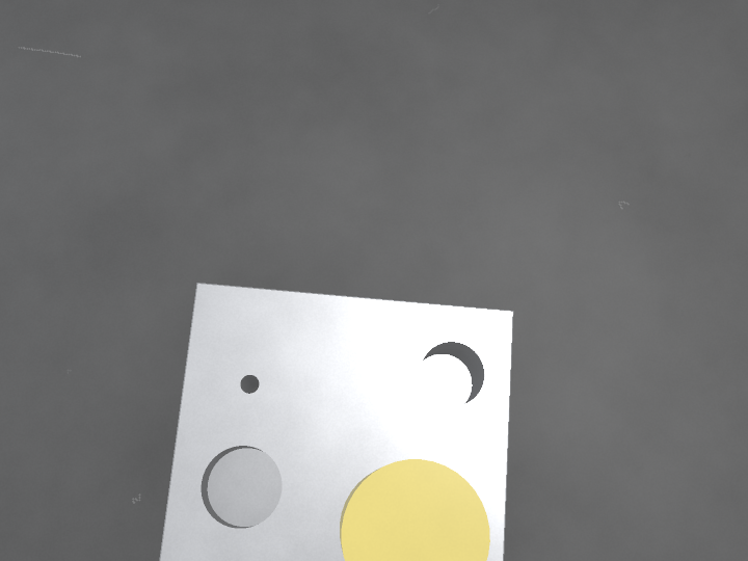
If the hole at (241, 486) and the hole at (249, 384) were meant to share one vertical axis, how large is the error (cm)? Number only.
3.9
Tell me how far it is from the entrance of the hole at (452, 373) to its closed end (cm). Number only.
3.0
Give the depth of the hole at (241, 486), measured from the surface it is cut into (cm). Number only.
1.7
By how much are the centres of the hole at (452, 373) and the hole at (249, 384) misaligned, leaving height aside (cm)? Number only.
8.0
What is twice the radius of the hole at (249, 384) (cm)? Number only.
0.7
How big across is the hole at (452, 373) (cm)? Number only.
2.6
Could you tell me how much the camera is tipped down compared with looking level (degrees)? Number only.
76
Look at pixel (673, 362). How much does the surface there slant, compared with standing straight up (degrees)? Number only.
90
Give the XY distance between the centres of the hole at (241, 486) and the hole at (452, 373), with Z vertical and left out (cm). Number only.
9.2
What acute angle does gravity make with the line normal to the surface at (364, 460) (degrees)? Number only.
0
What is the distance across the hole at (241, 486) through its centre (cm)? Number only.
3.1
